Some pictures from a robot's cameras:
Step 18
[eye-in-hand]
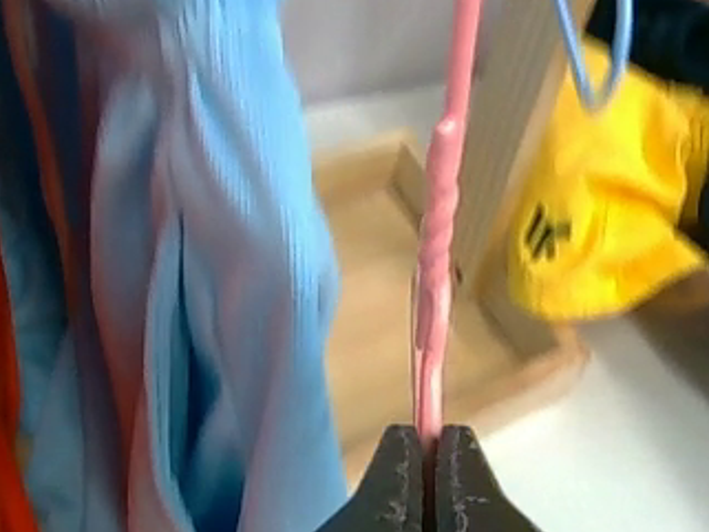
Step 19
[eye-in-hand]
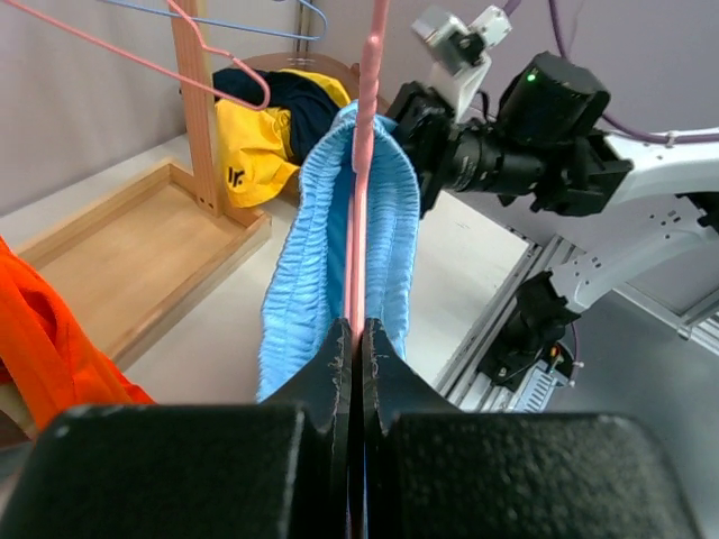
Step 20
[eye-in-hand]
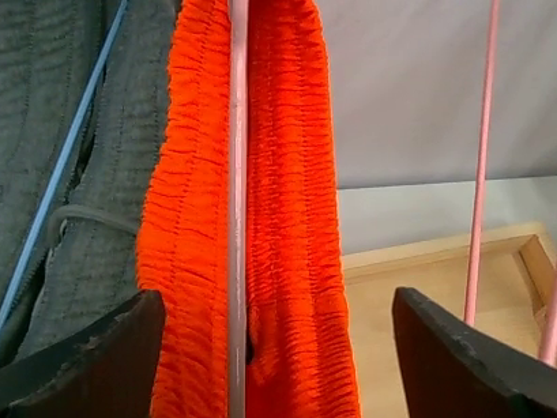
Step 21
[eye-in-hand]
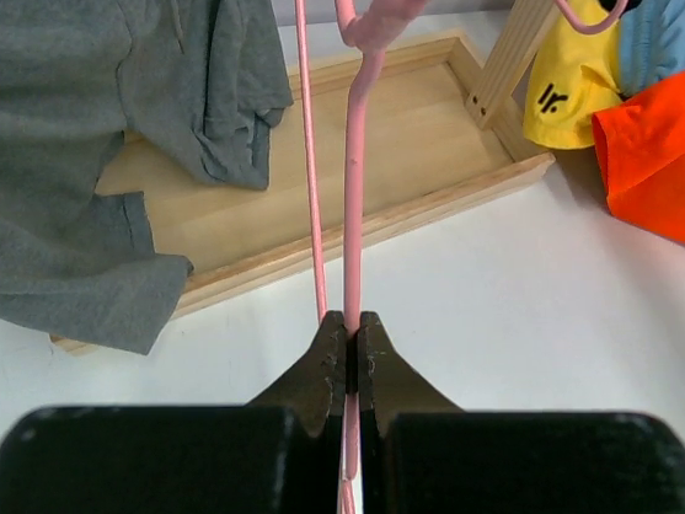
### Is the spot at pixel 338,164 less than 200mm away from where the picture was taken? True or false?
False.

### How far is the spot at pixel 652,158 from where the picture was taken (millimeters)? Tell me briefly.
Looks like 516mm.

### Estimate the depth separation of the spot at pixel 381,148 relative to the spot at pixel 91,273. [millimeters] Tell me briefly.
Around 281mm, I think.

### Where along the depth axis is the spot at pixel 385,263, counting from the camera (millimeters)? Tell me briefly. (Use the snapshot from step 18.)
About 652mm.

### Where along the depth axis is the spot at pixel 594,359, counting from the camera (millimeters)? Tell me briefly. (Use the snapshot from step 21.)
Looks like 527mm.

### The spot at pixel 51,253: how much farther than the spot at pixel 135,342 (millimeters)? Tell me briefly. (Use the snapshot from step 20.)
117mm farther.

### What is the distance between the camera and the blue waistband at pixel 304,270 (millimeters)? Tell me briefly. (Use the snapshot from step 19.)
It's 240mm away.

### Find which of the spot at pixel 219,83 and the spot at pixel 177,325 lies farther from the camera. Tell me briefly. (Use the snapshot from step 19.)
That would be the spot at pixel 219,83.

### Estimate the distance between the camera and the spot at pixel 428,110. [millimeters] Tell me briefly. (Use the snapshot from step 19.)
It's roughly 332mm from the lens.

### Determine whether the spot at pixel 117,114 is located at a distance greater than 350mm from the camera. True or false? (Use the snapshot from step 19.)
True.

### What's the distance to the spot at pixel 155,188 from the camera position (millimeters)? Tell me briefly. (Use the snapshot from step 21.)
Its depth is about 539mm.

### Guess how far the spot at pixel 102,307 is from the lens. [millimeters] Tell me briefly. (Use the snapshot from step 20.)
213mm, roughly.

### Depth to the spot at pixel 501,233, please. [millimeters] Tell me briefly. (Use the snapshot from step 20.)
Around 618mm.

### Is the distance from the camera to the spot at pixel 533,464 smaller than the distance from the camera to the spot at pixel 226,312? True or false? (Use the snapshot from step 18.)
False.

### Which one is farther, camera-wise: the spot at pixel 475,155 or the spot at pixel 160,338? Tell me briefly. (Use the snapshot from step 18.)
The spot at pixel 475,155, I'd say.

